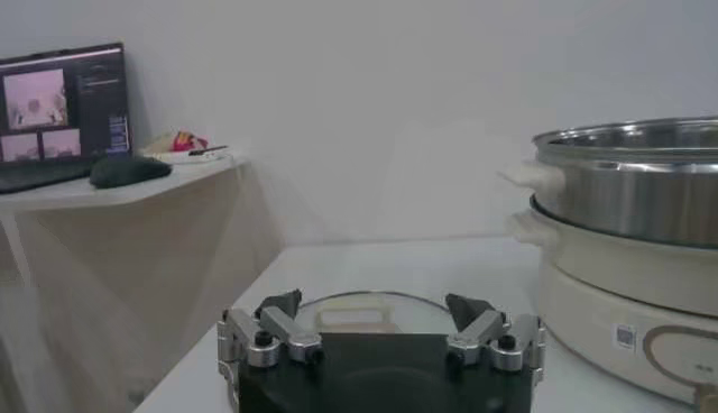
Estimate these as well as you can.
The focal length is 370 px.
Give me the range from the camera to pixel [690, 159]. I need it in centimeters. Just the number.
26.3
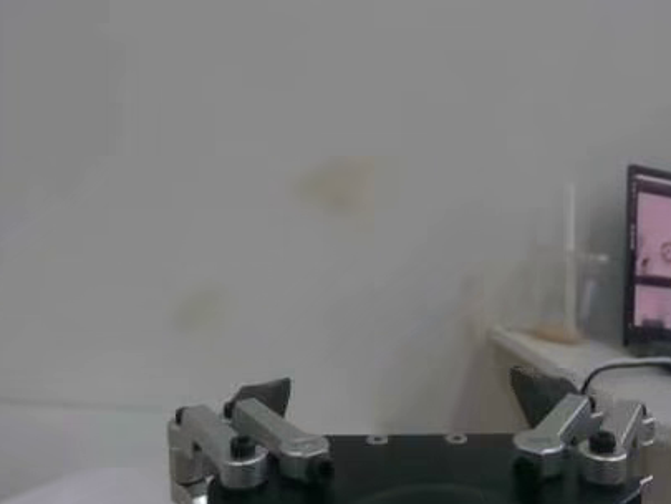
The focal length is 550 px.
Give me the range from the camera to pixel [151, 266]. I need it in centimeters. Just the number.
71.8
